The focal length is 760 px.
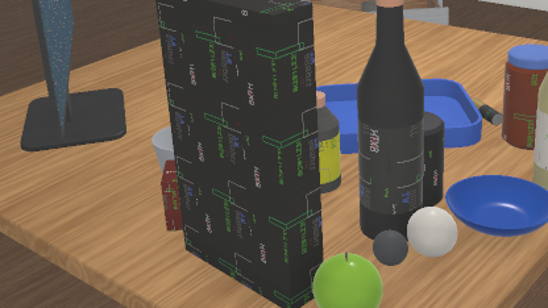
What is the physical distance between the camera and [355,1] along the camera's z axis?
7.446 feet

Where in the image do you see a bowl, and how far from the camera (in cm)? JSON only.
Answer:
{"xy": [501, 204], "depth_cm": 97.8}

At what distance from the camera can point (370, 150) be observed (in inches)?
34.63

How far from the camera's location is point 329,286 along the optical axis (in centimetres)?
76.9

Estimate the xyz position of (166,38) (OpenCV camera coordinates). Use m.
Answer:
(-0.115, -0.123, 0.806)

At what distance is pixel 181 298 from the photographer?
2.795 feet

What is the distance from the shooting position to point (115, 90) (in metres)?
1.41

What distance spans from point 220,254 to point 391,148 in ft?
0.75

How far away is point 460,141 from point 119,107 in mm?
583

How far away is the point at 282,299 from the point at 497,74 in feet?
2.48

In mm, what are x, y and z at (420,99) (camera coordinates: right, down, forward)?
(164, -62, 857)

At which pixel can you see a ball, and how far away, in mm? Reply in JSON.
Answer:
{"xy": [432, 232], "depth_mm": 861}

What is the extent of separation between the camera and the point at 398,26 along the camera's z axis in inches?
32.61

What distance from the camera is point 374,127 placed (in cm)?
86.2

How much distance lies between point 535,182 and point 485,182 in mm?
68

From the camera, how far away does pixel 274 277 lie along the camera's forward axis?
81.5cm

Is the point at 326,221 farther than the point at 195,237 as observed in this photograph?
Yes
